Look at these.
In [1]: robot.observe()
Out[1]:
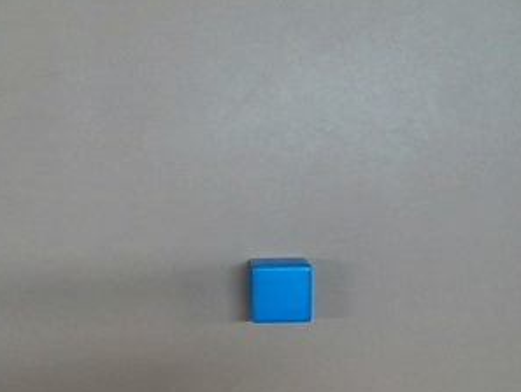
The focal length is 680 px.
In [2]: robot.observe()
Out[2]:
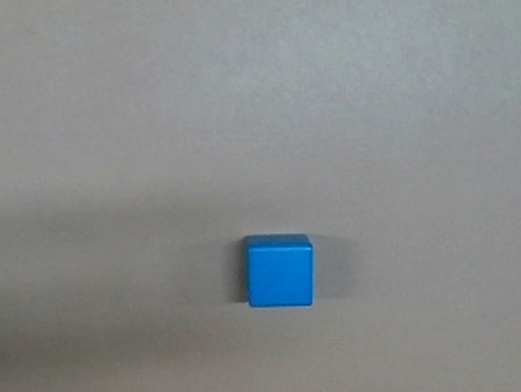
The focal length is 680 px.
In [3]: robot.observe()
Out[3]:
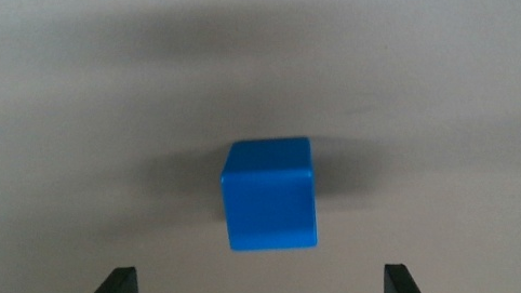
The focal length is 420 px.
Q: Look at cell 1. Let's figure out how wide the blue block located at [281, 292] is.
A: ~2.1 in
